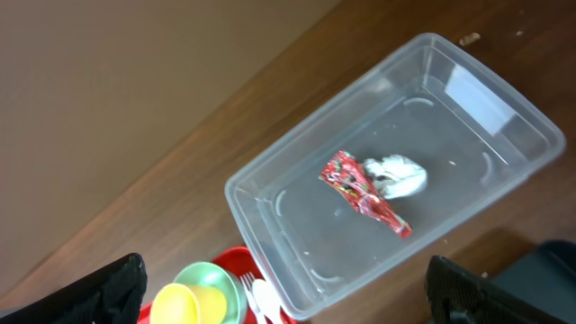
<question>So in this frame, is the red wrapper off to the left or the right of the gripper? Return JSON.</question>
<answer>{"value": "right"}</answer>
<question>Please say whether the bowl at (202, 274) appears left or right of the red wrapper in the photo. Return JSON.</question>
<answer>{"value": "left"}</answer>
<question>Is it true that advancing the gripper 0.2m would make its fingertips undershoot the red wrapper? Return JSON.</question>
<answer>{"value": true}</answer>
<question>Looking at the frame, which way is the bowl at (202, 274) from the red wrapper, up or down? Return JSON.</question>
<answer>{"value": "down"}</answer>
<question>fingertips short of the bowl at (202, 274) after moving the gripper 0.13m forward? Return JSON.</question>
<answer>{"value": true}</answer>
